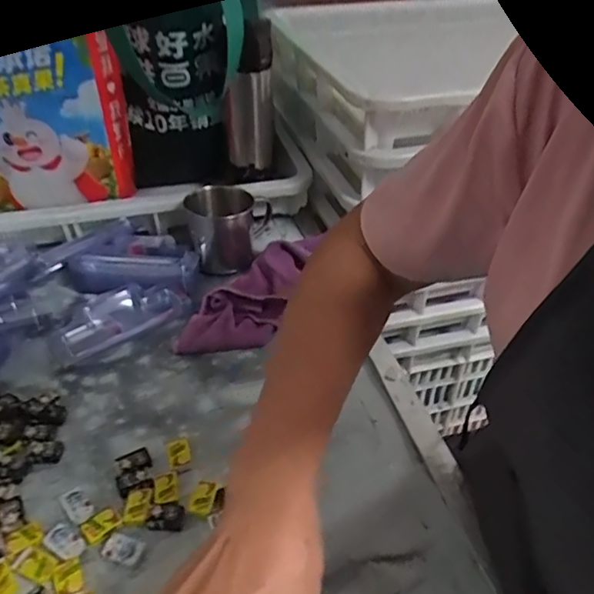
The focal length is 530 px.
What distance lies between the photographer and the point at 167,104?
0.610 meters

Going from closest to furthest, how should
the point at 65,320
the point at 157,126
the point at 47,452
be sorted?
the point at 47,452
the point at 65,320
the point at 157,126

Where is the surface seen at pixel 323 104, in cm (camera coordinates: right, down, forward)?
(3.3, -23.7, 65.1)

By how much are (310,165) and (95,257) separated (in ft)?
0.966

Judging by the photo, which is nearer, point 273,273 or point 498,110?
point 498,110

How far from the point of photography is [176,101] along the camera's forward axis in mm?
614

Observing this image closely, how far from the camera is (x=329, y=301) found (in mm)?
361

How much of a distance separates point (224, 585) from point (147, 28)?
50.5 centimetres

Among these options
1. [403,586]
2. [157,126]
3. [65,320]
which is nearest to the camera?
[403,586]

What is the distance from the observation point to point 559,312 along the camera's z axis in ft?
0.829

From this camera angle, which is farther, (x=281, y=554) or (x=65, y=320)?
(x=65, y=320)

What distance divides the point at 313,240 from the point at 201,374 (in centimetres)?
24.3

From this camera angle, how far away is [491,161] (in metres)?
0.291

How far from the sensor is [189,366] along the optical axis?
20.11 inches

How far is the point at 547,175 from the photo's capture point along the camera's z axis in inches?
10.35

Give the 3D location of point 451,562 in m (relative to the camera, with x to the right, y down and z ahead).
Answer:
(0.107, 0.184, 0.368)

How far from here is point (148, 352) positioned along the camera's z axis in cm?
53.3

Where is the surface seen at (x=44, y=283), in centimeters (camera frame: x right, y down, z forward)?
(-28.7, -1.5, 60.2)

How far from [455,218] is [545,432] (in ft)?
0.422

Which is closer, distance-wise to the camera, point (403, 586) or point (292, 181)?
point (403, 586)

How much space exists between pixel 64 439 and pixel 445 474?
31.6 cm

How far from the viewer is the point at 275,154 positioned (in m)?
0.684

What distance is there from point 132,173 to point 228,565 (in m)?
0.534
